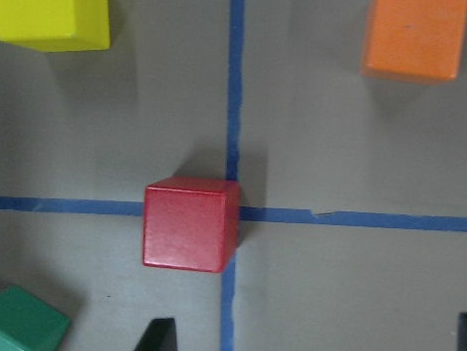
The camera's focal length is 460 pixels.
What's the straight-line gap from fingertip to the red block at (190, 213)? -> 12.9 cm
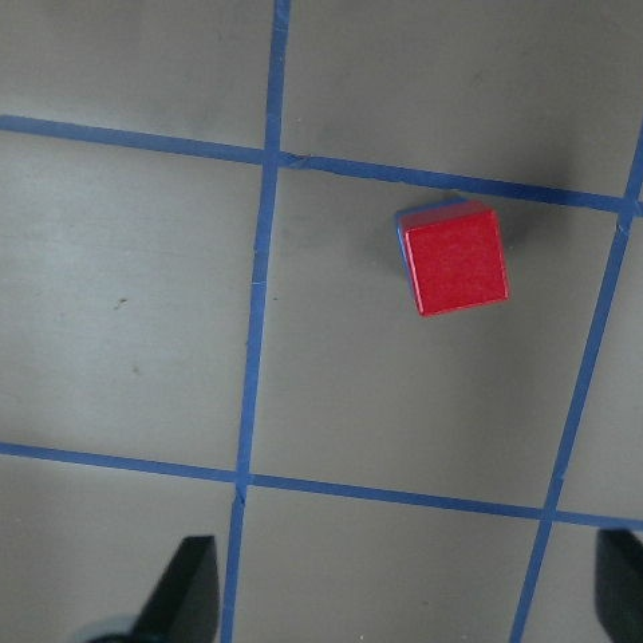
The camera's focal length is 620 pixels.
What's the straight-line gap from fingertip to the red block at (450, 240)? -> 19.6 cm
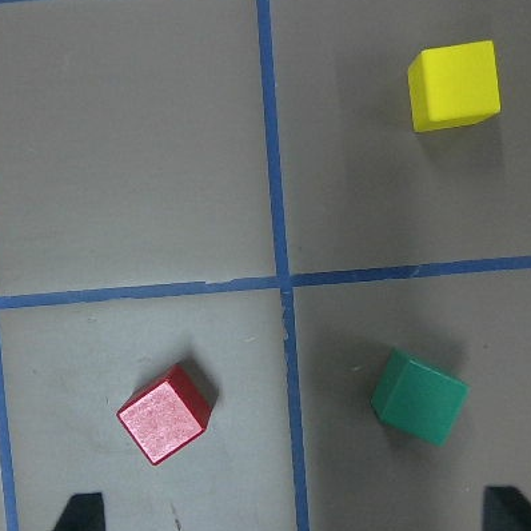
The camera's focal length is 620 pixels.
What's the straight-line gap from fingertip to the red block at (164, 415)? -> 30.0 cm
